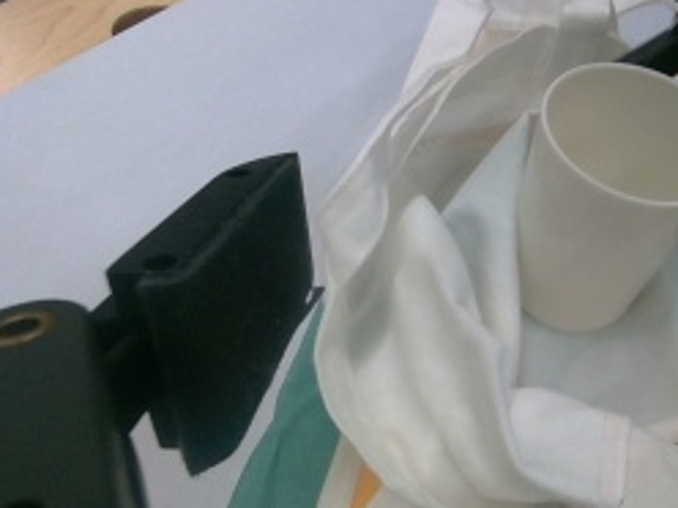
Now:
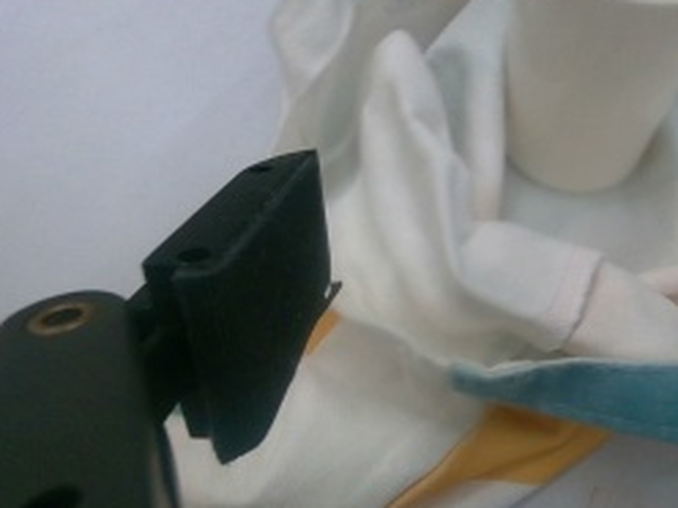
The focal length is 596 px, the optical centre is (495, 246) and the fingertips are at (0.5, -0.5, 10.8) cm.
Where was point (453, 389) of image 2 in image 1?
out of view
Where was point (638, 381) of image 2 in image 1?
out of view
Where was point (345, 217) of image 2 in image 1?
[379, 376]
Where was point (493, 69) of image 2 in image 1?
[508, 233]
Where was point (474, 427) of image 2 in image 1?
out of view
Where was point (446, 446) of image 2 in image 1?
out of view
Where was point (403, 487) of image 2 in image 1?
out of view
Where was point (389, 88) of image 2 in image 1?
[424, 265]
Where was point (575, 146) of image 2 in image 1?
[582, 298]
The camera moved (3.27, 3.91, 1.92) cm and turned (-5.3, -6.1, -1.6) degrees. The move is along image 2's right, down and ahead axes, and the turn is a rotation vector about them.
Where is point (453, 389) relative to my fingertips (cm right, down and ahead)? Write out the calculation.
Same point in image 1: out of view, so can't triangulate
Estimated depth ≈ 16.1 cm
Right of the camera = (x - centre x) * depth / focal length = (453 - 495) * 16.1 / 596 = -1.1 cm
Down from the camera = (y - centre y) * depth / focal length = (389 - 246) * 16.1 / 596 = 3.9 cm
Offset = (right, down, depth) - fingertips = (-1.1, 3.9, 16.1) - (0.5, -0.5, 10.8) = (-1.6, 4.4, 5.3) cm
Would the fingertips close on that exact spot? no
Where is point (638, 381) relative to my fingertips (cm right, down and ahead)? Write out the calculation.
Same point in image 1: out of view, so can't triangulate
Estimated depth ≈ 15.1 cm
Right of the camera = (x - centre x) * depth / focal length = (638 - 495) * 15.1 / 596 = 3.6 cm
Down from the camera = (y - centre y) * depth / focal length = (381 - 246) * 15.1 / 596 = 3.4 cm
Offset = (right, down, depth) - fingertips = (3.6, 3.4, 15.1) - (0.5, -0.5, 10.8) = (3.1, 3.9, 4.3) cm
Would the fingertips close on that exact spot? no
